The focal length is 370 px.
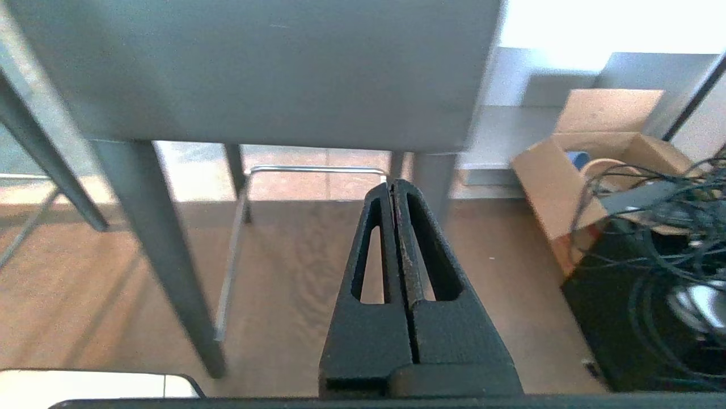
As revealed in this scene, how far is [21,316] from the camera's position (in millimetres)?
767

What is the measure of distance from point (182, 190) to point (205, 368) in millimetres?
586

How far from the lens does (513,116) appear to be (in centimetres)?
122.1

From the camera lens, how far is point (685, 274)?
57.2 cm

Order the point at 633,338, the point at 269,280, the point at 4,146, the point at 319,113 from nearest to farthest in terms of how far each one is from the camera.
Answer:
the point at 319,113
the point at 633,338
the point at 269,280
the point at 4,146

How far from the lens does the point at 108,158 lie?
0.352 m

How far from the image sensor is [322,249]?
3.091 ft

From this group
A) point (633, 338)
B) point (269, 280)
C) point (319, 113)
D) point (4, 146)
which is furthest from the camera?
point (4, 146)

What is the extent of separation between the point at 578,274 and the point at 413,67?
0.751 meters

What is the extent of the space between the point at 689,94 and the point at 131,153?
1.250m

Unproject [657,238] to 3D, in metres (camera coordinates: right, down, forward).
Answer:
(0.535, 0.058, 0.669)

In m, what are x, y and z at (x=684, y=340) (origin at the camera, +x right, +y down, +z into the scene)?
(0.494, 0.207, 0.564)

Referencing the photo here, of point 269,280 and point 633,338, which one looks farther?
point 269,280

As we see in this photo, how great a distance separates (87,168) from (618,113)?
1.523 m

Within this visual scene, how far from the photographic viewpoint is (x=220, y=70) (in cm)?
29.1

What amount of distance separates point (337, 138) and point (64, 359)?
0.775m

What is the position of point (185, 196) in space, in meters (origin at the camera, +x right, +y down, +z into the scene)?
(-0.528, -0.031, 1.060)

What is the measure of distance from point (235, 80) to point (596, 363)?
87.7 cm

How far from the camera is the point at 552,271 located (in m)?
0.945

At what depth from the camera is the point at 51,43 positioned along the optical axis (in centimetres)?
27.1

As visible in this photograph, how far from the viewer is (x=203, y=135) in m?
0.335

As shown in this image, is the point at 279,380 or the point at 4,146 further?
the point at 4,146
